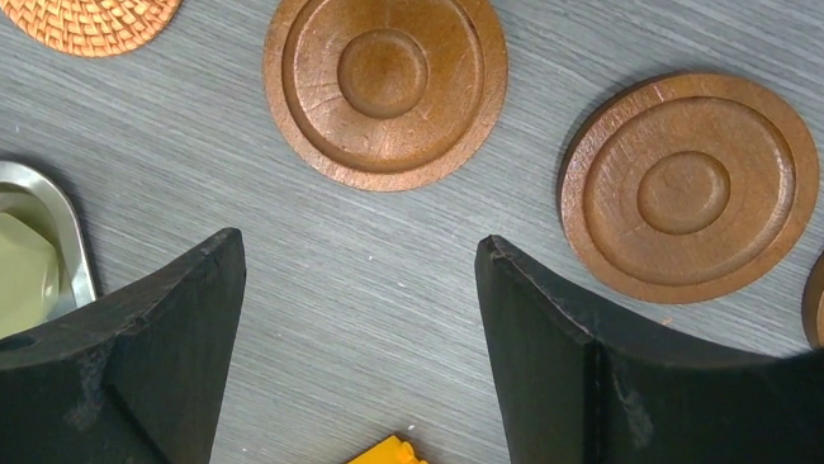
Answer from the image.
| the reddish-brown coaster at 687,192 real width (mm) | 108 |
